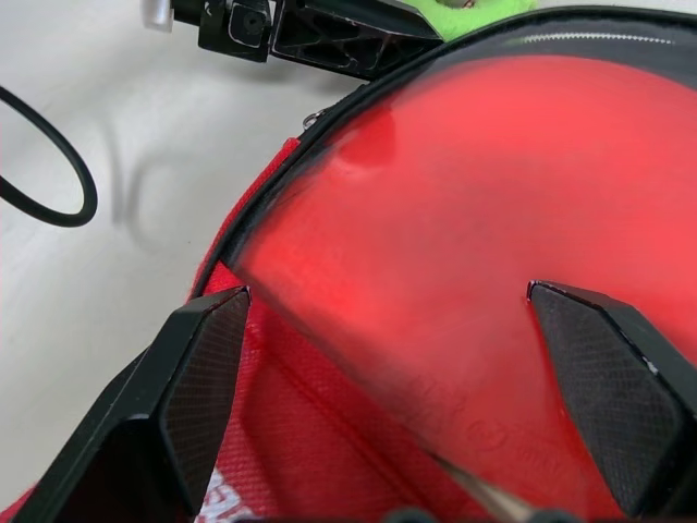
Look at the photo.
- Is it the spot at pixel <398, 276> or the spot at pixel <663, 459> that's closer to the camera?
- The spot at pixel <663, 459>.
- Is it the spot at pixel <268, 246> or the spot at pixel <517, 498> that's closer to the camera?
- The spot at pixel <517, 498>.
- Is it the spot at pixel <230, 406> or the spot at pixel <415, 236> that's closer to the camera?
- The spot at pixel <230, 406>.
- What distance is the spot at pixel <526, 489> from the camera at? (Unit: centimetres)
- 8.9 centimeters.
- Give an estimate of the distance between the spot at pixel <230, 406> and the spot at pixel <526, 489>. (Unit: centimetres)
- 6.4 centimeters.
